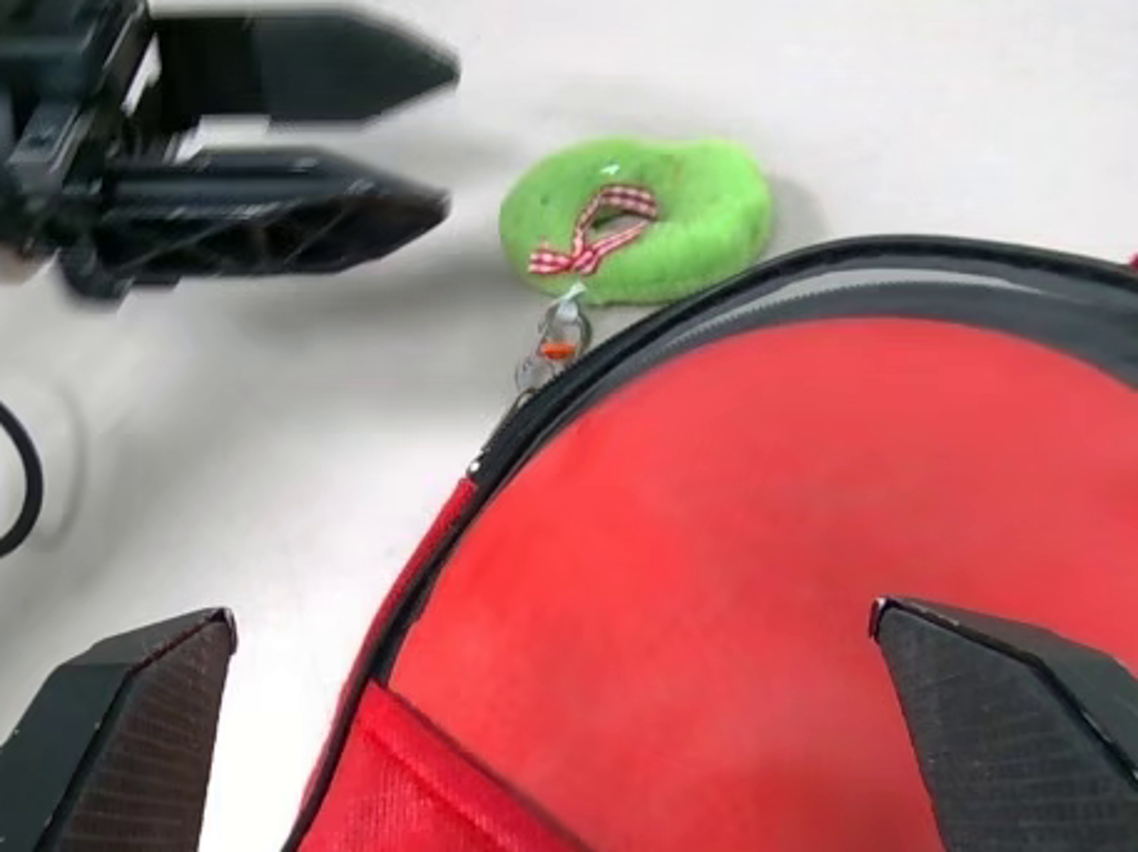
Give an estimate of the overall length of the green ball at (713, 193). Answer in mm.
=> About 74 millimetres.
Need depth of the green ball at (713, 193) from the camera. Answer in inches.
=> Estimated at 9.9 inches.
